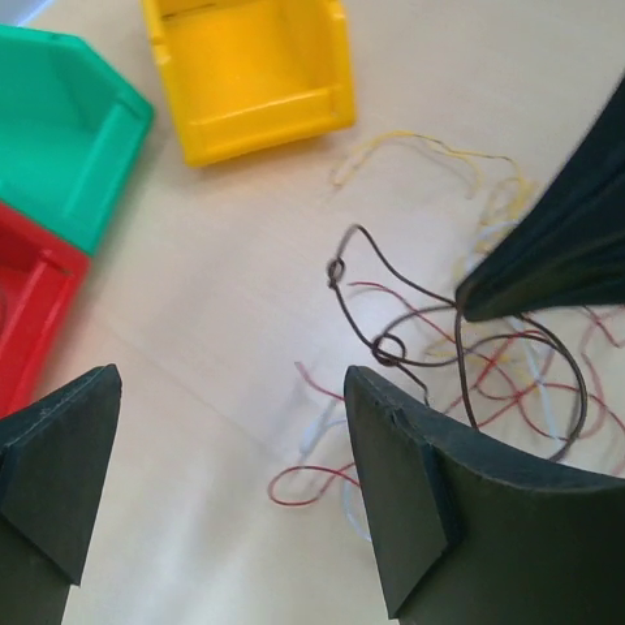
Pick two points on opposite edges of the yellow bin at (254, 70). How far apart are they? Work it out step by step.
Physical size ≈ 11.6 cm
Edge pixels: (165, 84), (347, 48)
Apparent size = √((347 - 165)² + (84 - 48)²) = 186 px
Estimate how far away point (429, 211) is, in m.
0.342
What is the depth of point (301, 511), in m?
0.277
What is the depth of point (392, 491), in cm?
10.5
